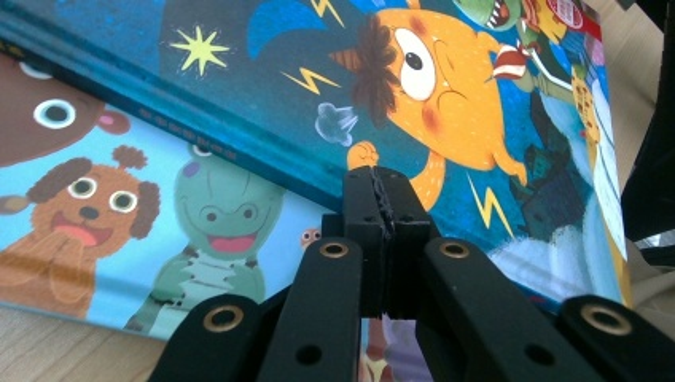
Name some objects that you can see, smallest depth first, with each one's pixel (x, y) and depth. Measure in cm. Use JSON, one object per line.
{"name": "dark blue children's book", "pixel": [109, 218], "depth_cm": 8.8}
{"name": "dark blue children's book", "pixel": [497, 115], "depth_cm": 15.4}

